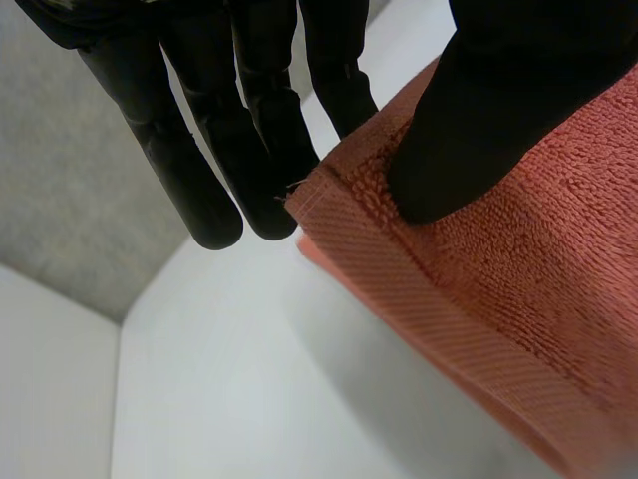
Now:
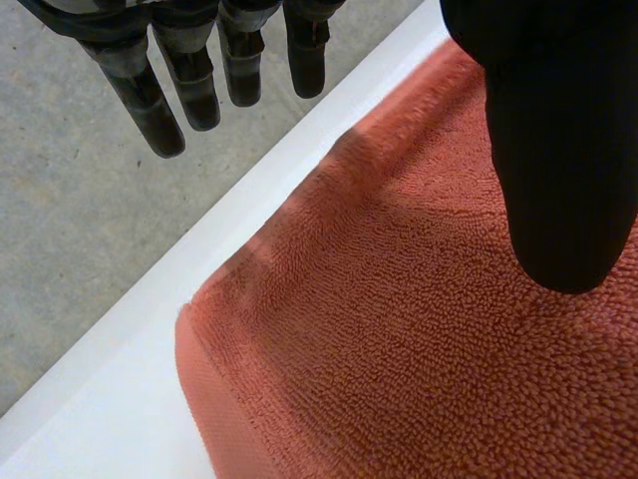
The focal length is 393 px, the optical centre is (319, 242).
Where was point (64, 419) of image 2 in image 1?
[190, 294]
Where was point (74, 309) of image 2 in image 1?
[172, 228]
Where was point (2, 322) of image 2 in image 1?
[126, 238]
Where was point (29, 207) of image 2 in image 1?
[136, 152]
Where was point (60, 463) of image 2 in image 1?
[199, 313]
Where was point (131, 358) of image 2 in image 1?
[229, 254]
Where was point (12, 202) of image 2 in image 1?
[124, 149]
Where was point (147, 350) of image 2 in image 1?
[240, 248]
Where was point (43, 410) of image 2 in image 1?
[169, 293]
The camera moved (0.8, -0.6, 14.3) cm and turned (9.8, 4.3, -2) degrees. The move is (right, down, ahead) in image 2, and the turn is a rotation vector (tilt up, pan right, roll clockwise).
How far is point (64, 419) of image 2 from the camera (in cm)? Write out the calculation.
In image 1: (190, 294)
Lens distortion: small
With the camera's turn undone = (190, 294) rotated by (-9.8, -4.3, 2) degrees = (148, 362)
Parallax in x = 148 − 64 = 84 px
Pixels from centre = 148 − 319 = -171 px
Depth = (focal length × move right − pixels from centre × move ahead) / parallax = (393 × 0.8 − (-171) × 14.3) / 84 = (314.4 − (-2445.3)) / 84 = 2759.7 / 84 = 32.9 cm
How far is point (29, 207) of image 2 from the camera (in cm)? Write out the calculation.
In image 1: (136, 152)
Lens distortion: small
With the camera's turn undone = (136, 152) rotated by (-9.8, -4.3, 2) degrees = (106, 212)
Parallax in x = 106 − 29 = 77 px
Pixels from centre = 106 − 319 = -213 px
Depth = (focal length × move right − pixels from centre × move ahead) / parallax = (393 × 0.8 − (-213) × 14.3) / 77 = (314.4 − (-3045.9)) / 77 = 3360.3 / 77 = 43.6 cm
